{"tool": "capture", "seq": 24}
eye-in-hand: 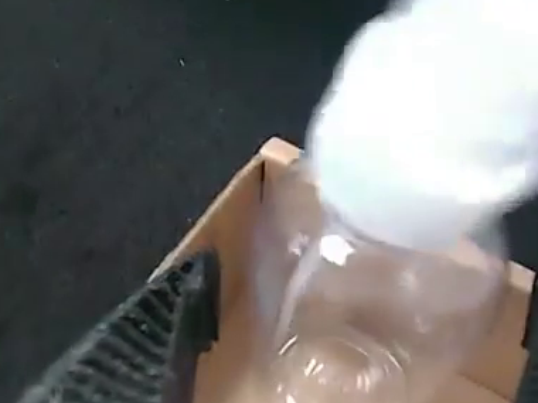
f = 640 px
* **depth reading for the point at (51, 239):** 20.2cm
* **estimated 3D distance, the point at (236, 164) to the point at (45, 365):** 8.3cm
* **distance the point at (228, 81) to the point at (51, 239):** 8.3cm
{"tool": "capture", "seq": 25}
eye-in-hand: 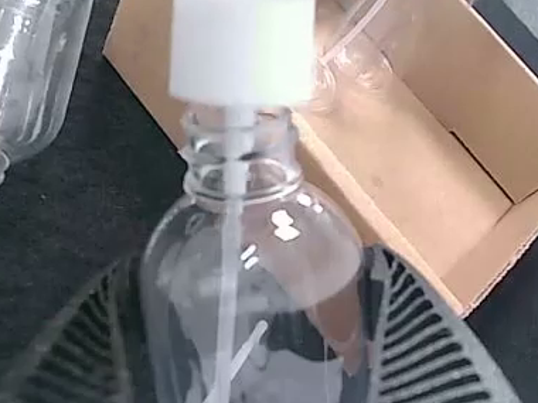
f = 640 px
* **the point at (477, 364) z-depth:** 9.5cm
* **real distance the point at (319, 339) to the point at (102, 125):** 14.2cm
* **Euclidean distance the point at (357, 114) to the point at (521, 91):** 7.3cm
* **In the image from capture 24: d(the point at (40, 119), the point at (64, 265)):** 5.8cm
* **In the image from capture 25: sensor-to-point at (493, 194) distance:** 30.2cm
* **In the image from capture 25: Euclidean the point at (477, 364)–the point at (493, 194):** 22.2cm
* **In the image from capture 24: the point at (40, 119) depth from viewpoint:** 22.6cm
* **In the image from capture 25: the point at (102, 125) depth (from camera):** 23.0cm
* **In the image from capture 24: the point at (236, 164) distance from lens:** 21.5cm
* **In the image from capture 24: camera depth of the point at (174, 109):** 22.7cm
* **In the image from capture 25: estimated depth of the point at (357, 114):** 28.8cm
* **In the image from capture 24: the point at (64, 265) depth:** 19.7cm
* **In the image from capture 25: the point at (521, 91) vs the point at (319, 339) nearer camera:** the point at (319, 339)
